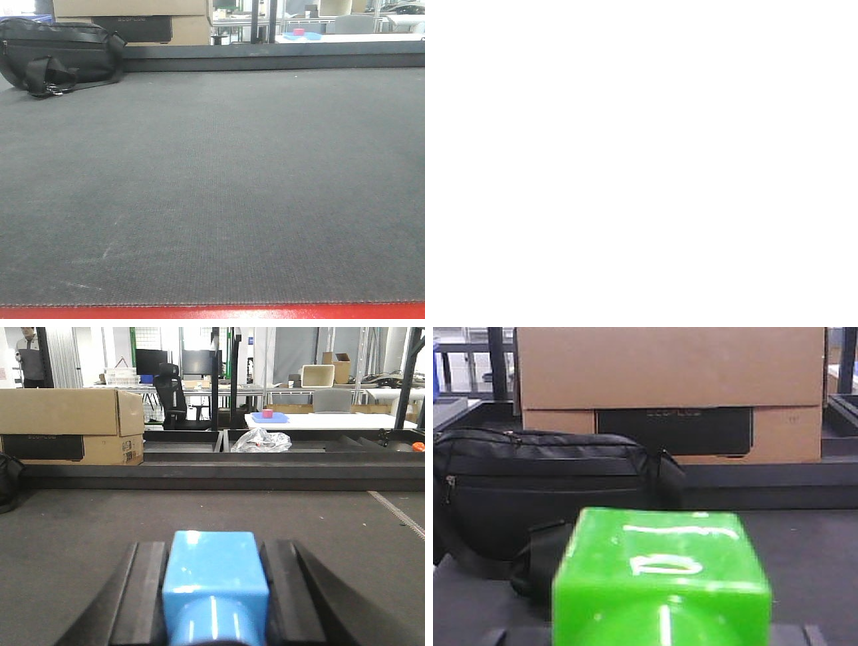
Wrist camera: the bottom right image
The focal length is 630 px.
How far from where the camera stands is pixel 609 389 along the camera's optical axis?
93.6cm

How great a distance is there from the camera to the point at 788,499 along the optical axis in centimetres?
96.6

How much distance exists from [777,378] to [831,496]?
0.20m

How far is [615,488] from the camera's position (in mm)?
830

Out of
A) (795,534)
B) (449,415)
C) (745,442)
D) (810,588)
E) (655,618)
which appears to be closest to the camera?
(655,618)

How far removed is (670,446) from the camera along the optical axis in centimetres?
95.8

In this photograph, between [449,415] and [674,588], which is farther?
[449,415]

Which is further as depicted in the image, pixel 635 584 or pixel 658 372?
pixel 658 372

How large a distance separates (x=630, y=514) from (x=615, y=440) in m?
0.74

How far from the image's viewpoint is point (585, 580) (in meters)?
0.09

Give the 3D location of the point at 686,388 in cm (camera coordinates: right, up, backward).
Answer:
(6.0, 14.5, -93.4)

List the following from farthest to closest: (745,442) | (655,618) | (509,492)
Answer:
(745,442) → (509,492) → (655,618)

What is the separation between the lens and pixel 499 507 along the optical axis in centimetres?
80.6

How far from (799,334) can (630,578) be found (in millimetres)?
891

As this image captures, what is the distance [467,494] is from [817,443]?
51.9 cm

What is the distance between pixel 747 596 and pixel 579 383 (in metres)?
0.87

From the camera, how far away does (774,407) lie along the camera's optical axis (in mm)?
945

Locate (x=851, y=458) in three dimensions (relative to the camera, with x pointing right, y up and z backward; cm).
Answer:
(38.1, 5.1, -117.1)

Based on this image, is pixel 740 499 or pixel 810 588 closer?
pixel 810 588

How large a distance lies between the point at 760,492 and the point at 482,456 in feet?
1.36

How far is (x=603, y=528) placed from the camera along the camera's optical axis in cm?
10.4

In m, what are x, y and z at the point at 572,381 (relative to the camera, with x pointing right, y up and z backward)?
(-0.107, 0.155, -0.934)

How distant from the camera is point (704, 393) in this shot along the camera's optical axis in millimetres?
936
